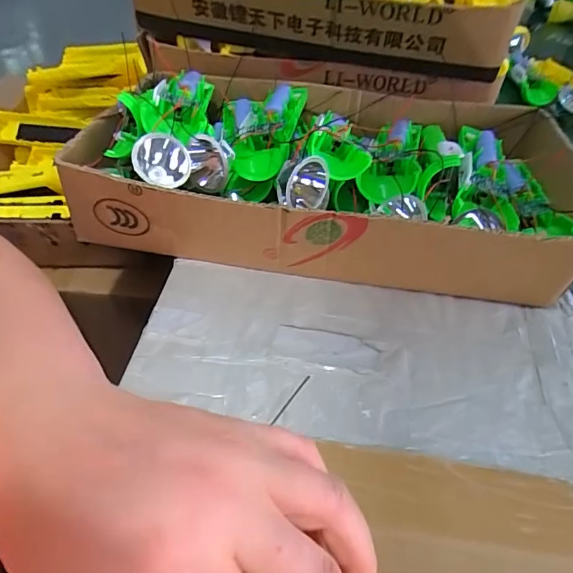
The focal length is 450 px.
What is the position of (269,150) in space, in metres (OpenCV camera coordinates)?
(-0.016, -0.118, 0.401)

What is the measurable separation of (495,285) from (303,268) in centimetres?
14.9

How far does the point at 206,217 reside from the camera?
34.4cm

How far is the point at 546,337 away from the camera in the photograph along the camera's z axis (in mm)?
352

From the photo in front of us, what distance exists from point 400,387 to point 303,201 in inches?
6.05

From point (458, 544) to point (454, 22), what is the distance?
0.443m

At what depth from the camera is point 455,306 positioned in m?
0.371

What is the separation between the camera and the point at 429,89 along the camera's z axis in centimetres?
51.6

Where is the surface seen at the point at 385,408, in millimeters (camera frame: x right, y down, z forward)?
(65, 81, 297)

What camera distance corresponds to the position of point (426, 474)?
0.258m

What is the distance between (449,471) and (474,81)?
0.418m

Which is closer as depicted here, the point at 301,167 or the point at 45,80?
the point at 301,167

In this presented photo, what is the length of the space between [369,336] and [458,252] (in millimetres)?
88

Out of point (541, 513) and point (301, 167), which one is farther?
point (301, 167)

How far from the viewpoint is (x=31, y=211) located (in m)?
0.445

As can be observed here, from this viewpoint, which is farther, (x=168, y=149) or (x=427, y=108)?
(x=427, y=108)

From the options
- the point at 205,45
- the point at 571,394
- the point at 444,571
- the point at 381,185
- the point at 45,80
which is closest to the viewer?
the point at 444,571

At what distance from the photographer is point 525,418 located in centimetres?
30.1

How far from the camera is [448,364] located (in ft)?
1.069

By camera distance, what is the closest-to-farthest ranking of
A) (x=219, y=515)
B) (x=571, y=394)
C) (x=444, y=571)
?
(x=219, y=515) → (x=444, y=571) → (x=571, y=394)

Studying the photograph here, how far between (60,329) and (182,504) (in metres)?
0.146

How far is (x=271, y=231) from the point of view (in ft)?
1.127

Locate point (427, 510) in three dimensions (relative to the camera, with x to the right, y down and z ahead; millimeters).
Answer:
(76, 122, 244)
